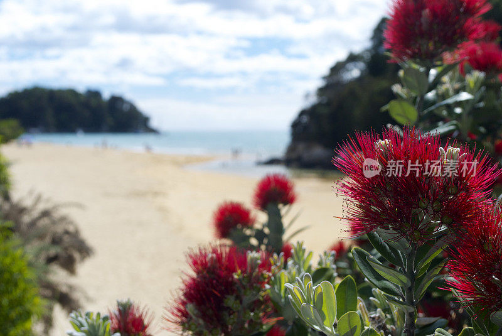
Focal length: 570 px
[INFO] the green leaf @ (373, 273) camera depth: 42.9cm.
